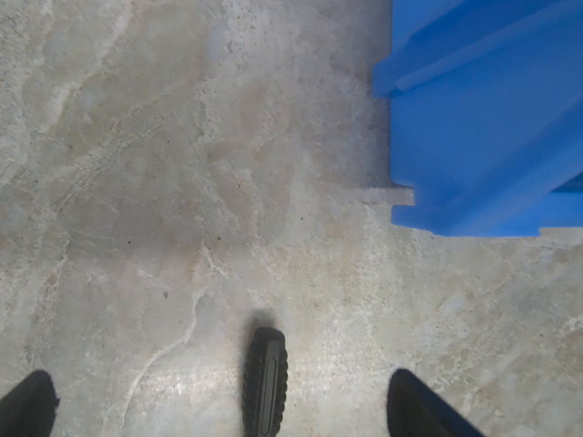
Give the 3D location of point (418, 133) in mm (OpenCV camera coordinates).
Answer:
(53, -35, 162)

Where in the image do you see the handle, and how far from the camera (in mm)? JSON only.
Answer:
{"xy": [264, 403], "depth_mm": 170}

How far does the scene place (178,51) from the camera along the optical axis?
154 millimetres

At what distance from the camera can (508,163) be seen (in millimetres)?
113

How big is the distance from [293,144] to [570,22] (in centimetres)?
10.5

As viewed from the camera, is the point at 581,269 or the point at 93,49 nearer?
the point at 93,49

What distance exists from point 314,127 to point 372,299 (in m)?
0.09

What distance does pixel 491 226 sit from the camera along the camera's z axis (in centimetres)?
13.4

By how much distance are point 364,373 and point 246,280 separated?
0.08 metres

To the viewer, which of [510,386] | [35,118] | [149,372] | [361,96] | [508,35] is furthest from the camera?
[510,386]

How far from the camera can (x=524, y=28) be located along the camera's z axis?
0.339 ft

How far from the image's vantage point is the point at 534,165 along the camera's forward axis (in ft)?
0.35

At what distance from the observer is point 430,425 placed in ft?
0.28

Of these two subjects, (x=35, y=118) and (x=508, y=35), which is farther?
(x=35, y=118)

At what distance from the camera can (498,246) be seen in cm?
22.0

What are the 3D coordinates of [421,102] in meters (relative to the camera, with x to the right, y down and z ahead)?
(0.054, -0.047, 0.159)

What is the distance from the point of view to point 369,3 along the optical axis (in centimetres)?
18.1

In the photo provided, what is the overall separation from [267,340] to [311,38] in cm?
14.1
